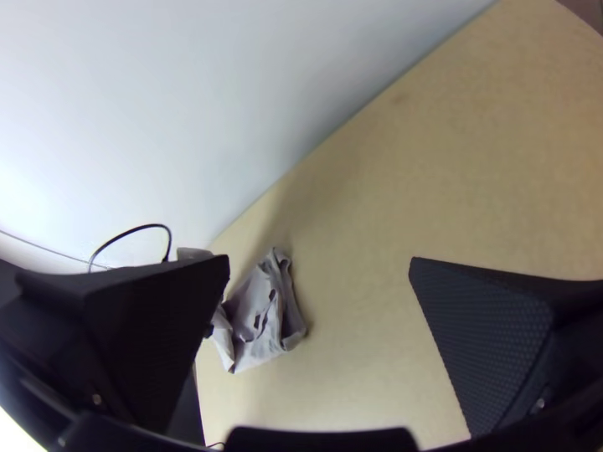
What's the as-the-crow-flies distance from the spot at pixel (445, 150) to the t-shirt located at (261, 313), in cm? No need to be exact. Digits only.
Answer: 46
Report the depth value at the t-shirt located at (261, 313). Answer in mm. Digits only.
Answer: 573
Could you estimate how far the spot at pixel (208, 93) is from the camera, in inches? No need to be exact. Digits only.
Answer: 17
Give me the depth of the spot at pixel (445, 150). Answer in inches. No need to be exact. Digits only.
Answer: 13
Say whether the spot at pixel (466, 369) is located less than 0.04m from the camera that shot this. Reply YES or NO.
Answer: NO
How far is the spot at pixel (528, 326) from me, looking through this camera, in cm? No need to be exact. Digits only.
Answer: 4
